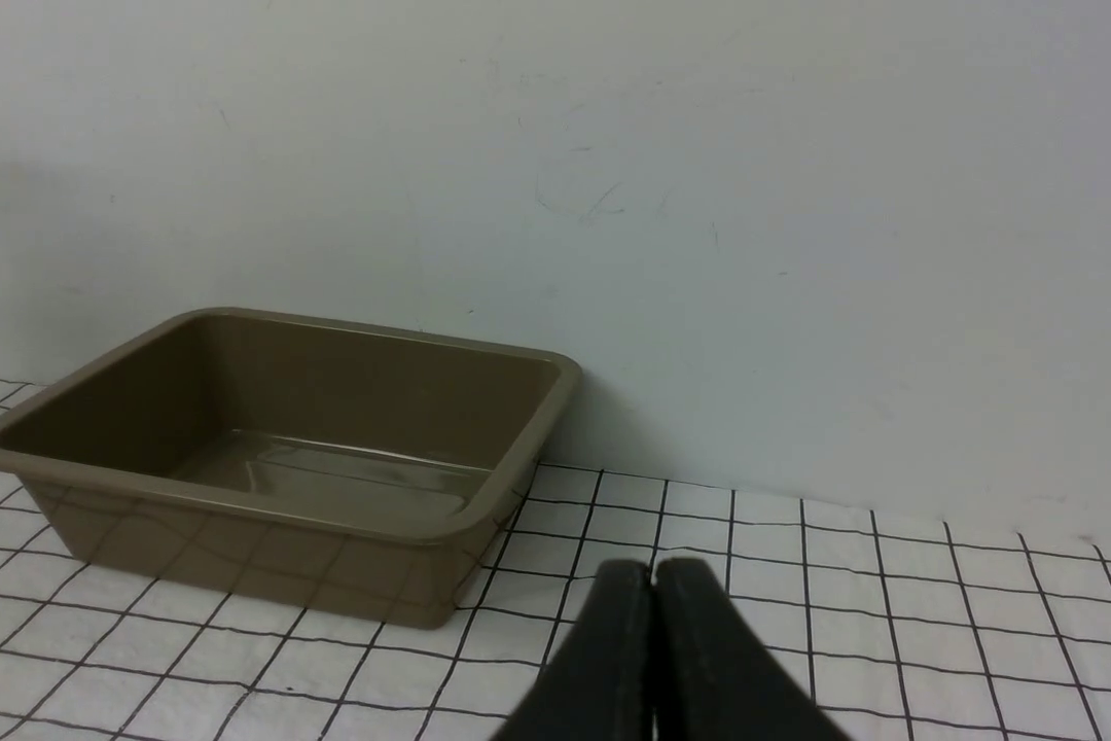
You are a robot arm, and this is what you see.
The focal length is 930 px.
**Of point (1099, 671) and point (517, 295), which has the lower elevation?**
point (1099, 671)

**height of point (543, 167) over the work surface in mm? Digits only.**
225

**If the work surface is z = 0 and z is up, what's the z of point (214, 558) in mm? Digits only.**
34

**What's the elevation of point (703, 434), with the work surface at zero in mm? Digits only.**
43

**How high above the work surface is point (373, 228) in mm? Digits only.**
171

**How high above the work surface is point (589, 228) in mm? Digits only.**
187

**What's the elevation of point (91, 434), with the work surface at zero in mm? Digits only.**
64

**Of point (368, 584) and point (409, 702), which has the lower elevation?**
point (409, 702)

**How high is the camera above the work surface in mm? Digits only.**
360

